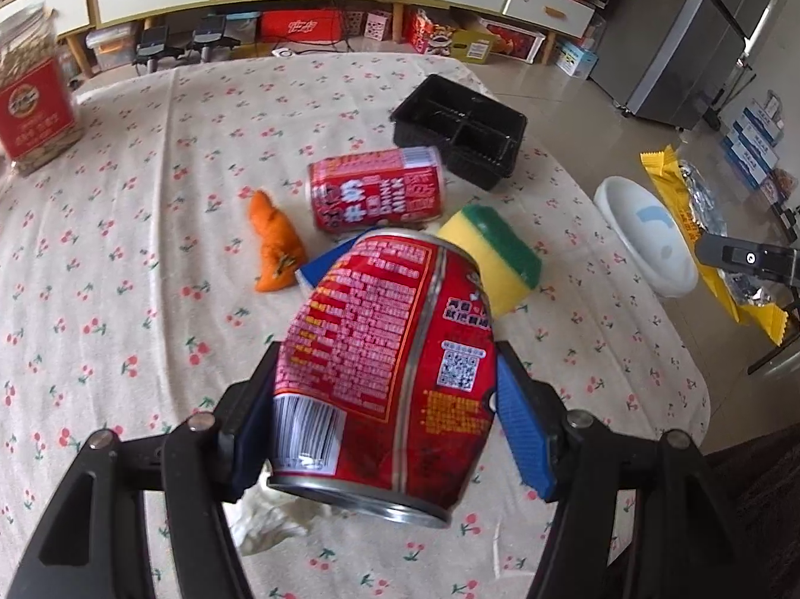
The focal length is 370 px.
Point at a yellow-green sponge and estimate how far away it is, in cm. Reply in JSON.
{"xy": [493, 252], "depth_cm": 18.8}
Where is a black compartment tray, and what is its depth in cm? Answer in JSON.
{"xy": [460, 130], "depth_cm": 32.1}
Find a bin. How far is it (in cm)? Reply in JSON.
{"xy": [648, 240], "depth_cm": 45.7}
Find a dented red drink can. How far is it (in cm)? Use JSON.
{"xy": [386, 346], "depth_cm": 9.9}
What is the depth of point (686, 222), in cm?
16.3
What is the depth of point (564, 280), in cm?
27.7
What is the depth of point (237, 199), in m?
0.259
